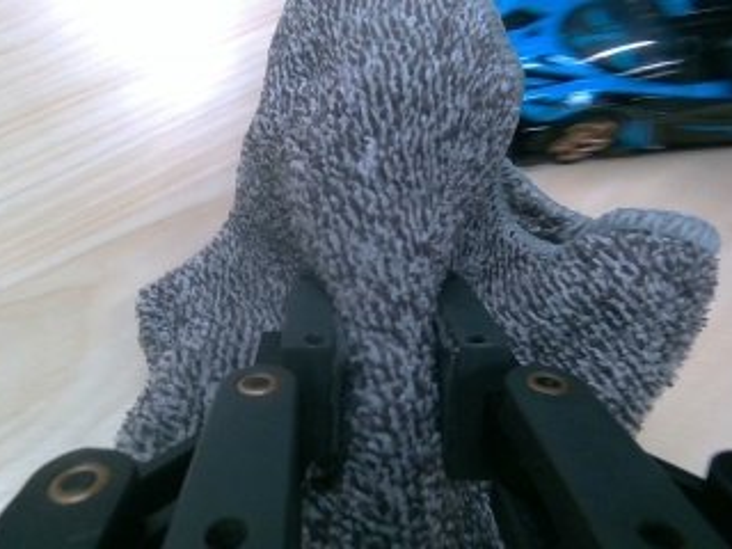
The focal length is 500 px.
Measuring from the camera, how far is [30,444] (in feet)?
0.369

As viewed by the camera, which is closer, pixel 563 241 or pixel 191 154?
pixel 563 241

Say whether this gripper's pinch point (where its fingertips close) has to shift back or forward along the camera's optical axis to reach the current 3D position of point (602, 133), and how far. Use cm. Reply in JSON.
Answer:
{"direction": "forward", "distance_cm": 4.8}

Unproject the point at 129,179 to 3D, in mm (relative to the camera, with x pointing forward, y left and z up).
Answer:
(151, 75, 30)

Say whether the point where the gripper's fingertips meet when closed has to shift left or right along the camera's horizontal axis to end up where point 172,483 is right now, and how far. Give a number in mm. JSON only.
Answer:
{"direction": "left", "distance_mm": 26}

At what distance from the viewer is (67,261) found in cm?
13.6

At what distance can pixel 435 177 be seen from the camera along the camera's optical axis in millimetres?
86

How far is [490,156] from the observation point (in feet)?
0.298

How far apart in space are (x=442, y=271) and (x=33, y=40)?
0.610 feet

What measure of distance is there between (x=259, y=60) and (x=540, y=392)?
0.532 feet

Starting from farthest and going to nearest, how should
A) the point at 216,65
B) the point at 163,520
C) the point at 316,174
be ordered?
the point at 216,65 → the point at 316,174 → the point at 163,520

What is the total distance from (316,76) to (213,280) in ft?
0.164

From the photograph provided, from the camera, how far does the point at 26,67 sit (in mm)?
169

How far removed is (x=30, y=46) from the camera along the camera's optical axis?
6.84 inches

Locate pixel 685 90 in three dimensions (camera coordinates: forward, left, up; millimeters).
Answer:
(159, -97, 56)

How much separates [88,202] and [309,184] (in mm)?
96

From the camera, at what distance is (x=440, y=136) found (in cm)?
8.7

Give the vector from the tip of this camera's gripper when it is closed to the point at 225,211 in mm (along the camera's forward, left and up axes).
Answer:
(35, 44, 27)

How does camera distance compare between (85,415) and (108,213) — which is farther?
(108,213)

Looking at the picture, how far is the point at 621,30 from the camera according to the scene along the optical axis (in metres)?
0.167

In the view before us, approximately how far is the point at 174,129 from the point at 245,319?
9.5 cm

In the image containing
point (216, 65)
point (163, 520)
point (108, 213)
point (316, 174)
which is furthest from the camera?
point (216, 65)

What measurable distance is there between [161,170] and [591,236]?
4.92 inches

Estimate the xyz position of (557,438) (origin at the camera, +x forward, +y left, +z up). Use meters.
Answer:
(0.059, -0.022, -0.019)

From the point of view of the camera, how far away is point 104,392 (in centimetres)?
12.0

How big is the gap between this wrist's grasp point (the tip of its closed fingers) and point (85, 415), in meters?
0.075

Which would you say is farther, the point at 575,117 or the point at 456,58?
the point at 575,117
